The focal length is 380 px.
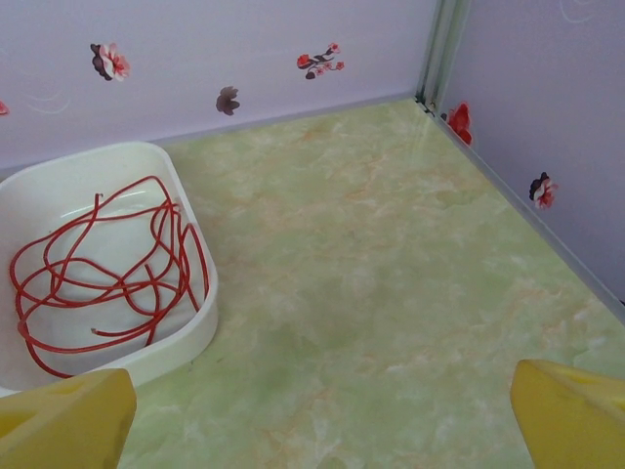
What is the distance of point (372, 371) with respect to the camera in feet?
1.00

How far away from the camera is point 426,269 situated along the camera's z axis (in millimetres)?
369

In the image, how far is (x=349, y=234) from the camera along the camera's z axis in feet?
1.30

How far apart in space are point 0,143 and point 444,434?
22.87 inches

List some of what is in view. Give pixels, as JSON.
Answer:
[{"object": "red cable", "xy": [107, 283]}]

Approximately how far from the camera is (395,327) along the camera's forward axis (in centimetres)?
32.9

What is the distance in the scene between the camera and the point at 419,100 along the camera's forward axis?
611mm

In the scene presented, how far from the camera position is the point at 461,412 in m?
0.28

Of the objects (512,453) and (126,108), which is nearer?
(512,453)

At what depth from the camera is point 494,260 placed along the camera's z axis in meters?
0.38

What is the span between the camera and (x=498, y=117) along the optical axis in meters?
0.50

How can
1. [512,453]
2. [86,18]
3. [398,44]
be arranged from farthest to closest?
[398,44]
[86,18]
[512,453]

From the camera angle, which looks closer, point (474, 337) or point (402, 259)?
point (474, 337)

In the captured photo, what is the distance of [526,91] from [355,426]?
0.42m

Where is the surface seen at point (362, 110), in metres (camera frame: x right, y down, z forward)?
(0.068, -0.179, 0.546)

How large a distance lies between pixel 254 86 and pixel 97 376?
1.630 ft

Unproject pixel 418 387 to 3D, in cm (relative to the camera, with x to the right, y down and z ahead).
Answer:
(8.1, 11.9, 29.6)

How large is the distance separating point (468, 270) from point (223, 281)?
23.6 centimetres
